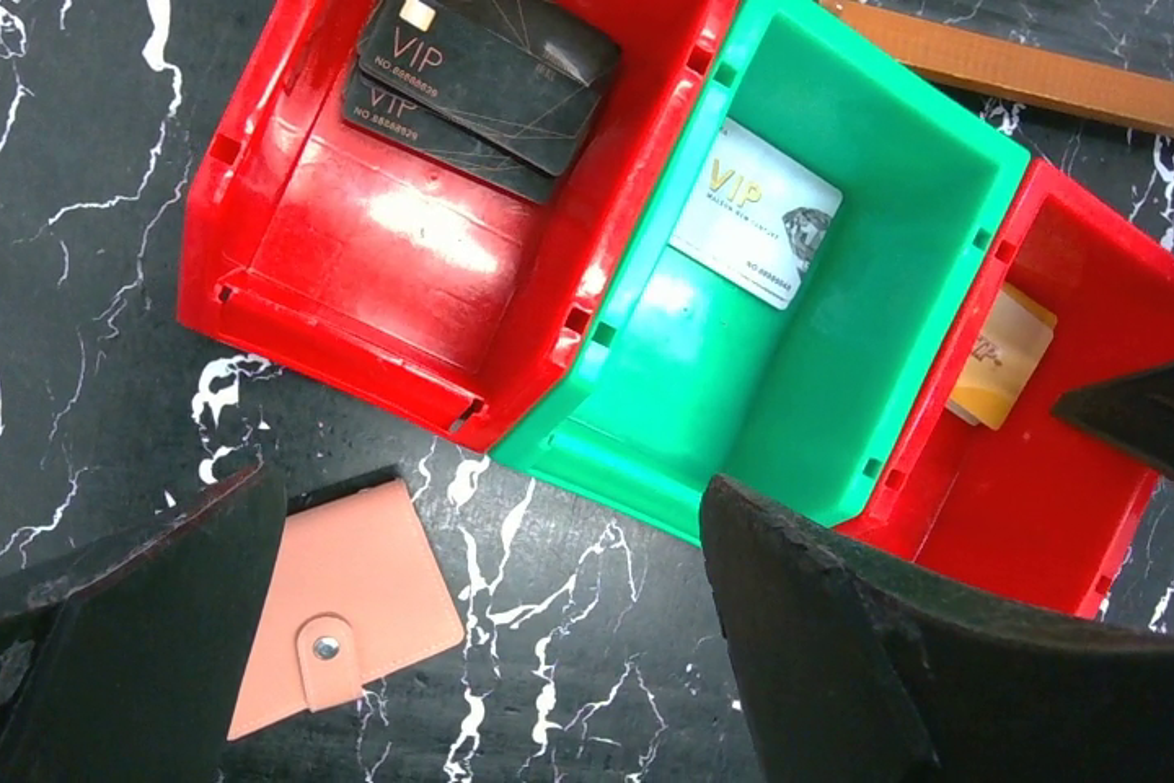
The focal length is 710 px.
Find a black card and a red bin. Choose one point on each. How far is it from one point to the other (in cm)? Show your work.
Black card: at (379, 110), depth ≈ 26.2 cm
Red bin: at (379, 273), depth ≈ 27.7 cm
Gap across the image ≈ 5.8 cm
Depth gap = 27.7 − 26.2 = 1.5 cm
Total distance = √(gap across the image² + depth gap²) = √(5.8² + 1.5²) = 6.0 cm
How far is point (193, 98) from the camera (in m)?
0.260
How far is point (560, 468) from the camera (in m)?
0.251
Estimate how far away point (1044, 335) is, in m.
0.307
